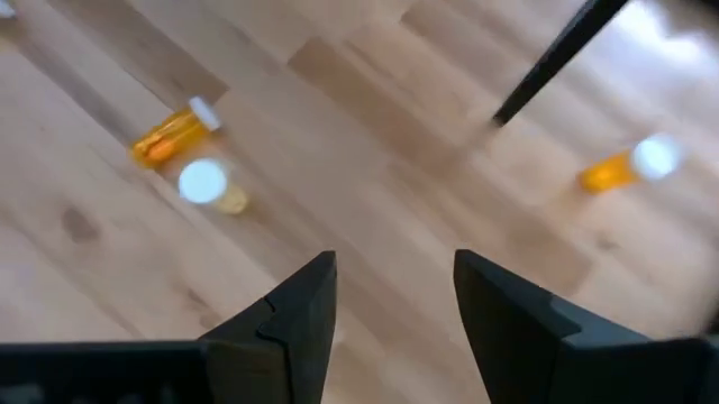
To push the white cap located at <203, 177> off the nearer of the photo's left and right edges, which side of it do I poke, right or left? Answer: Right
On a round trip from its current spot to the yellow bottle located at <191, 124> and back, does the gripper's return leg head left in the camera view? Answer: No
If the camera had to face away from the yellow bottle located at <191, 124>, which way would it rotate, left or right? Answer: Right
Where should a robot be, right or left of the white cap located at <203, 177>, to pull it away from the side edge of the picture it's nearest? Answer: Right
